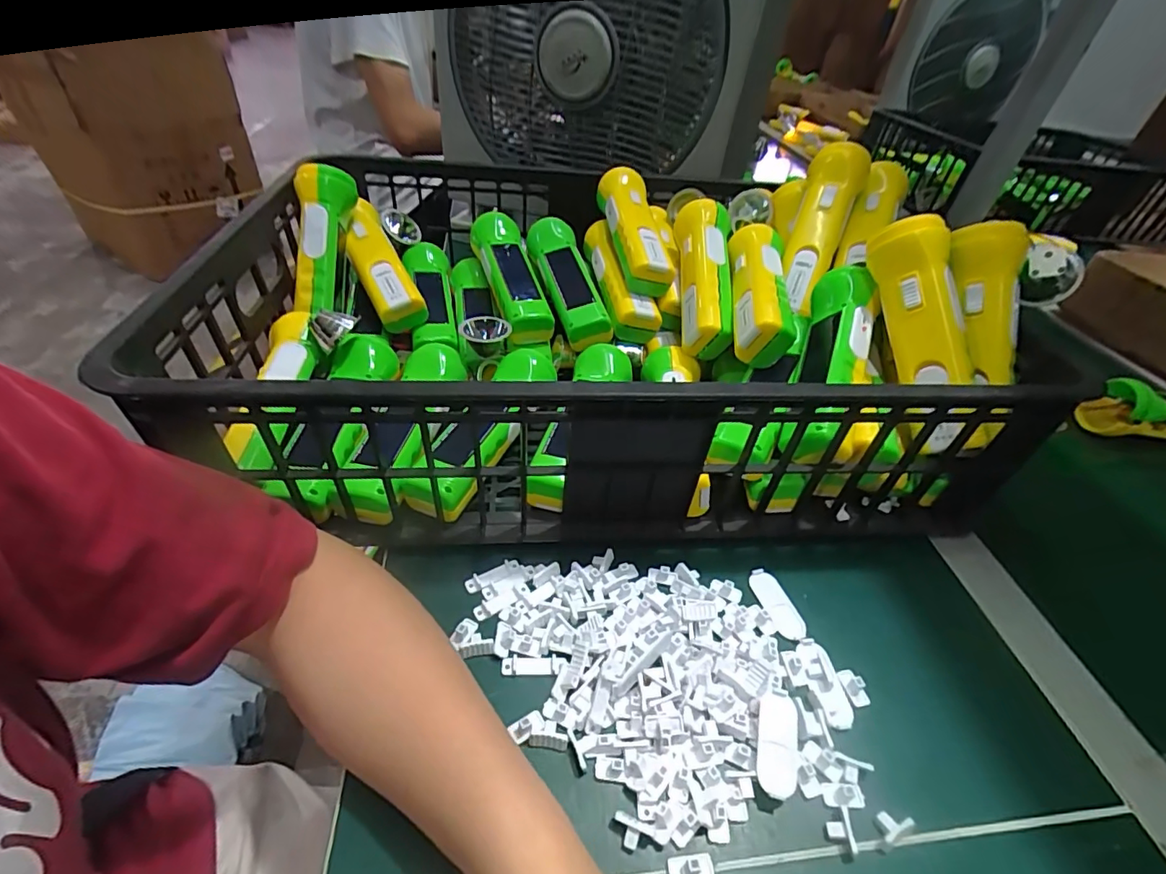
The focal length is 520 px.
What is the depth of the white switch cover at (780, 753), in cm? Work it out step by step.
Opposite edges: (777, 693), (777, 800)
Actual span ≈ 5.5 cm
Apparent span = 800 − 693 = 107 px
Distance = focal length × actual span ÷ apparent span = 520 × 5.5 ÷ 107 = 26.7 cm
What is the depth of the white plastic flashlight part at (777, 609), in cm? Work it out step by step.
Opposite edges: (753, 570), (799, 641)
Actual span ≈ 5.6 cm
Apparent span = √((799 − 753)² + (641 − 570)²) = 85 px
Distance = focal length × actual span ÷ apparent span = 520 × 5.6 ÷ 85 = 34.3 cm
